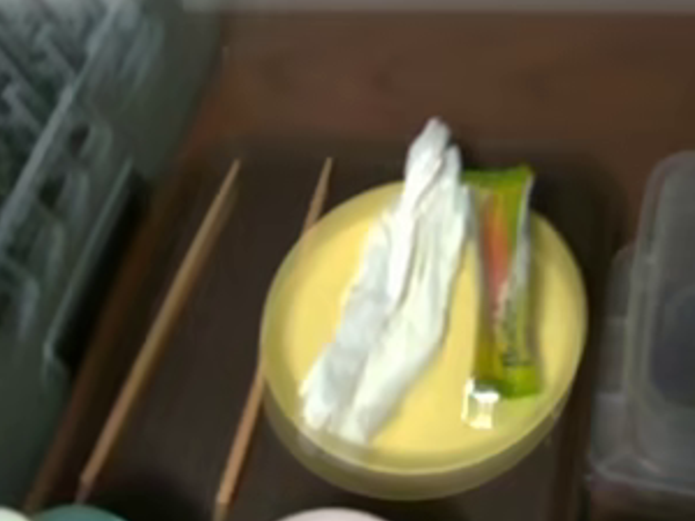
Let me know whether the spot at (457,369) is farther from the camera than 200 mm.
Yes
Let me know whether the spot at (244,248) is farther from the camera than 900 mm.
No
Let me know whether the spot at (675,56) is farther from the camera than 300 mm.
Yes
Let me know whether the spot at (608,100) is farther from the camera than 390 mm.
Yes
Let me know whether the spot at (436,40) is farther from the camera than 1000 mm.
No
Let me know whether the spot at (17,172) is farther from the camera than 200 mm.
Yes
